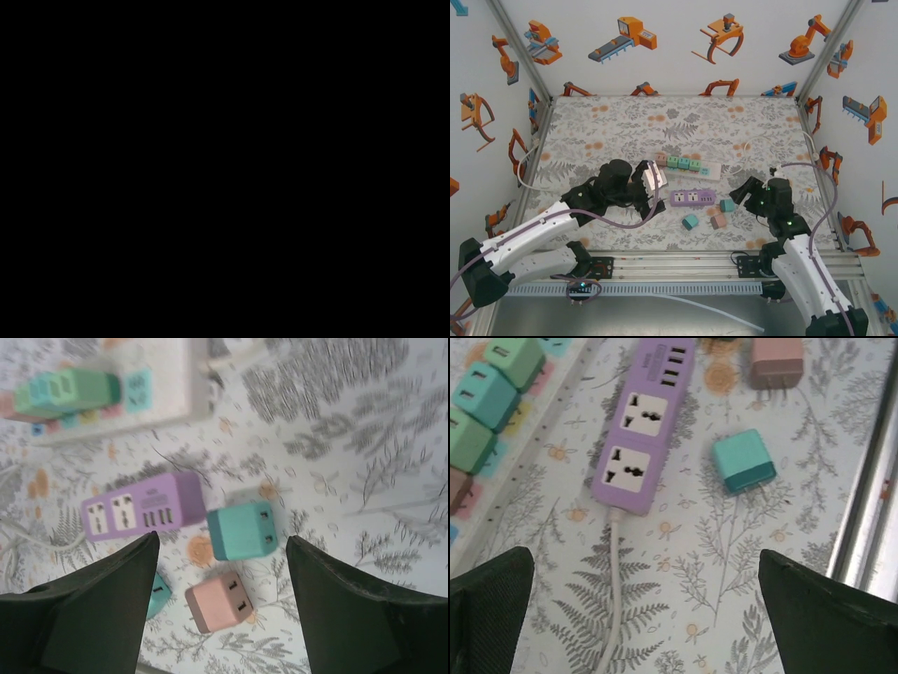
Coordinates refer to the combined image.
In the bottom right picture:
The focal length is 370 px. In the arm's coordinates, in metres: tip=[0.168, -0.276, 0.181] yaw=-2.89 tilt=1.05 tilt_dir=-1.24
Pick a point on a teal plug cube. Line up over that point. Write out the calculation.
Teal plug cube: at (743, 459)
Going straight down, the gripper lands at: (672, 566)
Error right in the image ≈ 0.060 m
Error up in the image ≈ 0.085 m
Image right, in the arm's axes = (cos(yaw), sin(yaw)) = (cos(-2.89), sin(-2.89)) = (-0.969, -0.249)
Image up, in the arm's axes = (-sin(yaw), cos(yaw)) = (0.249, -0.969)
Move = error right · image right + error up · image up = 0.060 · (-0.969, -0.249) + 0.085 · (0.249, -0.969) = (-0.037, -0.097) m
Goal = tip + move = (0.168, -0.276) + (-0.037, -0.097) = (0.131, -0.373) m
Length of the move = √((-0.037)² + (-0.097)²) = 0.104 m
Lined up to begin with (within 0.02 m)? 0.104 ≥ 0.02, so no
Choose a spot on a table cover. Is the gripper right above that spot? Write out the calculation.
Table cover: at (701, 593)
Going straight down, the gripper lands at: (672, 566)
Error right in the image ≈ 0.025 m
Error up in the image ≈ -0.023 m
Image right, in the arm's axes = (cos(yaw), sin(yaw)) = (cos(-2.89), sin(-2.89)) = (-0.969, -0.249)
Image up, in the arm's axes = (-sin(yaw), cos(yaw)) = (0.249, -0.969)
Move = error right · image right + error up · image up = 0.025 · (-0.969, -0.249) + (-0.023) · (0.249, -0.969) = (-0.030, 0.016) m
Goal = tip + move = (0.168, -0.276) + (-0.030, 0.016) = (0.138, -0.260) m
Length of the move = √((-0.030)² + 0.016²) = 0.034 m
Lined up (within 0.02 m)? 0.034 ≥ 0.02, so no
